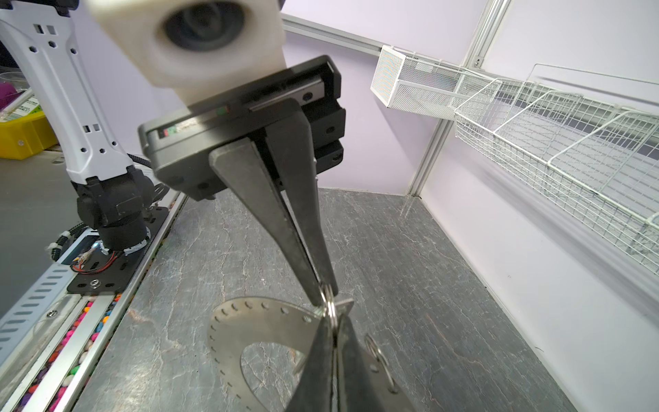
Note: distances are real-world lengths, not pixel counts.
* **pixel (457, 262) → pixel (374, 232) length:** 22.0 centimeters
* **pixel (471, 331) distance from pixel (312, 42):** 70.4 centimeters
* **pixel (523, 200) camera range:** 51.5 centimeters
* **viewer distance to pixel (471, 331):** 44.6 centimeters
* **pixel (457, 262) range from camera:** 59.4 centimeters
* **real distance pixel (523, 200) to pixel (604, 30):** 30.2 centimeters
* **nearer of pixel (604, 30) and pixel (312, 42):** pixel (604, 30)
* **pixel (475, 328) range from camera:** 45.3 centimeters
